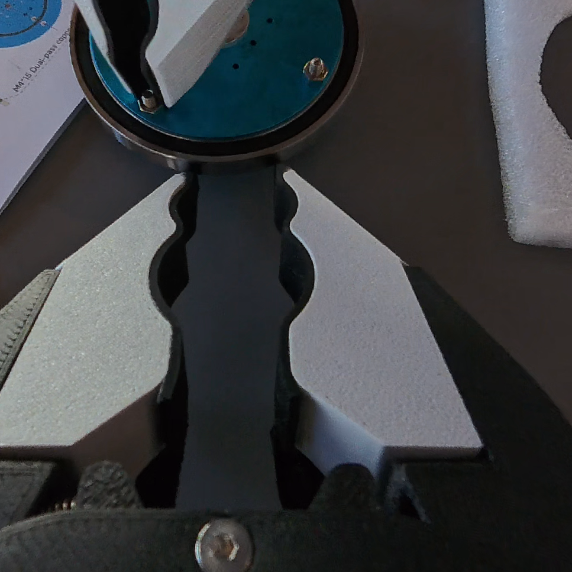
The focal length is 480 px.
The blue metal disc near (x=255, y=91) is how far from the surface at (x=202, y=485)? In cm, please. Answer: I'd say 11.4 cm.
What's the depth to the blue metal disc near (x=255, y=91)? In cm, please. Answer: I'd estimate 13.8 cm.
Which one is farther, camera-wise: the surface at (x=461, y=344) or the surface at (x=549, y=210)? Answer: The surface at (x=549, y=210), it's more distant.
